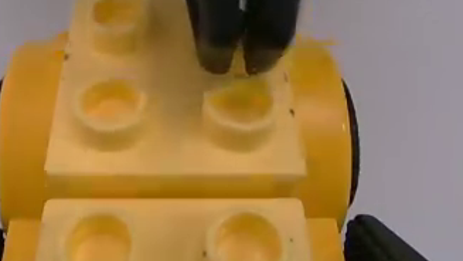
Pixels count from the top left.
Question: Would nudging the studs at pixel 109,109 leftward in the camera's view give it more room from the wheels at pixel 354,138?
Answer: yes

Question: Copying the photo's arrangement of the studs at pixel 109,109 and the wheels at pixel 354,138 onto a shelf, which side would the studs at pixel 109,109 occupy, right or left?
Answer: left

